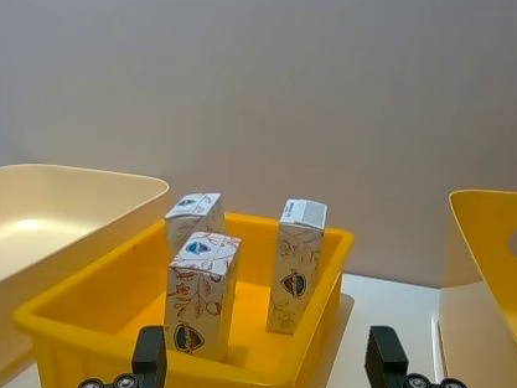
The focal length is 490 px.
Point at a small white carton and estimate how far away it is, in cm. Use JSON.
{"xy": [300, 241], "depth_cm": 37.1}
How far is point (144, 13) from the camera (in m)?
0.509
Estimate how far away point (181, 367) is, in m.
0.254
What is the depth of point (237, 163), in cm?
53.3
